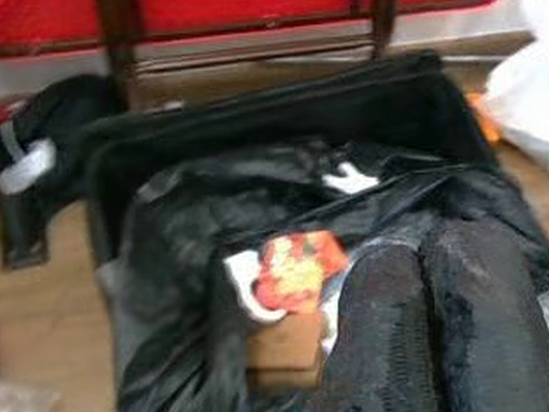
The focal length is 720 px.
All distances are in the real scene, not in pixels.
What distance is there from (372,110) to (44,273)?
0.532m

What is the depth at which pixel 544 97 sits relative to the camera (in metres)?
1.105

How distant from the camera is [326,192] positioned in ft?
2.912

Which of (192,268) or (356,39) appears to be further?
(356,39)

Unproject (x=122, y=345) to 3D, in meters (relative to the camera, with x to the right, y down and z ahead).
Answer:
(-0.141, 0.132, 0.723)

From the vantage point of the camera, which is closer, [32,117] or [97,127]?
[97,127]

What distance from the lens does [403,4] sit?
3.666 feet

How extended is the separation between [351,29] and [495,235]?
1.066 meters

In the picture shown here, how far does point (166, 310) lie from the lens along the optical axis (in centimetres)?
76.7

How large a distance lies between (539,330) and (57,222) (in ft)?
3.723

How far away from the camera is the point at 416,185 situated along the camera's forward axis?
32.59 inches

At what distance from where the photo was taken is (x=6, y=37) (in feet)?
3.471

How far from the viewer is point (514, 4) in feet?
3.943

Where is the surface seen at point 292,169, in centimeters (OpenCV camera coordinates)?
(2.5, -4.4, 87.6)

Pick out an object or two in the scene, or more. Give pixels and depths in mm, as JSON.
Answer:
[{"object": "wooden floor", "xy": [53, 340], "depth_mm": 1023}, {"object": "black rubbish bag", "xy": [196, 254], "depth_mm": 866}]

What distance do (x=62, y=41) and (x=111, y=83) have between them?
0.301 ft

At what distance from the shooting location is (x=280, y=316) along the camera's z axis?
0.854 metres

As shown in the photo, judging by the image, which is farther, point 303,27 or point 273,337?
point 303,27
